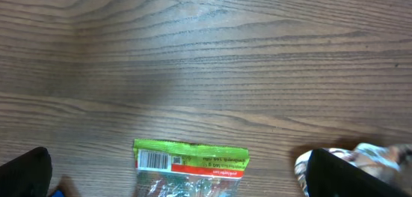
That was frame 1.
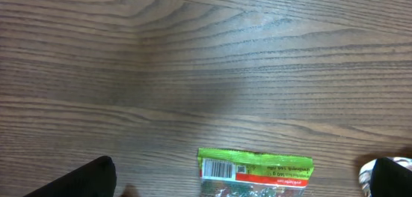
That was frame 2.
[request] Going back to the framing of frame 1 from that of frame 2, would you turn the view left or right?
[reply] right
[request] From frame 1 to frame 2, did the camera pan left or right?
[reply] left
